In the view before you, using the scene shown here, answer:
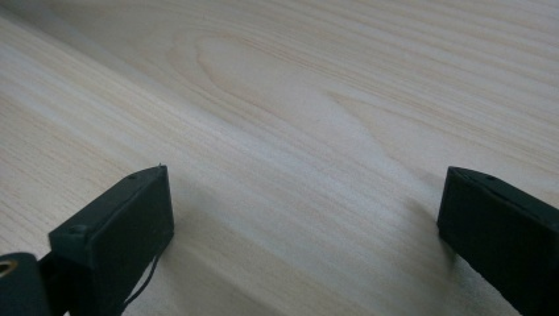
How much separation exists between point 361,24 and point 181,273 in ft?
0.45

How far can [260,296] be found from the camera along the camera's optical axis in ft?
0.29

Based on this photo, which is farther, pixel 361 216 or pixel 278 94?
pixel 278 94

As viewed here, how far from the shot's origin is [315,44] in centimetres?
13.8

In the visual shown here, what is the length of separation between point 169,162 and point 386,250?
0.276 feet

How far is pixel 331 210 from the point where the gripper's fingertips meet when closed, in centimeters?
1.9

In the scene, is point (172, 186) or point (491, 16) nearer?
point (172, 186)

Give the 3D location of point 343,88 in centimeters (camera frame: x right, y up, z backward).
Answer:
(2.8, 3.0, -12.5)

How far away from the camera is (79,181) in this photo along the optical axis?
106 millimetres

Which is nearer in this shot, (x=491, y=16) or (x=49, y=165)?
(x=49, y=165)

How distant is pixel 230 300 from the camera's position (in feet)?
0.29

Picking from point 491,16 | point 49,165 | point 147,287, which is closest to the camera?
point 147,287

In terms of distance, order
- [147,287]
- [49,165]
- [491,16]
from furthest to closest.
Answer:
[491,16]
[49,165]
[147,287]

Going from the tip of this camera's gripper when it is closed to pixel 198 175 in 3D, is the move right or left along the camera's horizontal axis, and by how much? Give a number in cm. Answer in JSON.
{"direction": "left", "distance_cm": 3.9}

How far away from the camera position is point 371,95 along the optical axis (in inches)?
4.86

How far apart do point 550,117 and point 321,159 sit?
0.10 meters

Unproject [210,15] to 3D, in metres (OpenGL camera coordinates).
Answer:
(-0.036, 0.074, -0.149)

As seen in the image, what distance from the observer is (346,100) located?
0.12m

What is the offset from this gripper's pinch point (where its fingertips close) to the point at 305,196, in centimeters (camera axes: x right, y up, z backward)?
(0.1, -0.7, 1.0)

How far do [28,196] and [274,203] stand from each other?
90 millimetres

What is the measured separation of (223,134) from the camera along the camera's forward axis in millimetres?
115

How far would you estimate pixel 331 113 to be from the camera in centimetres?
11.9

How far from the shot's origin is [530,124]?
0.381 feet

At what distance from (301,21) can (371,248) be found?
0.11 meters

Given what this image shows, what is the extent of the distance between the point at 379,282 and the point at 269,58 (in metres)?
0.10

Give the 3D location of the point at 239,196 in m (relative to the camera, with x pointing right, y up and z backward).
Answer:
(-0.014, -0.014, -0.103)

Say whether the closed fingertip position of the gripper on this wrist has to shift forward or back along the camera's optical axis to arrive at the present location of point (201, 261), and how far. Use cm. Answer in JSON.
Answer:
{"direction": "back", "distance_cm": 1.9}
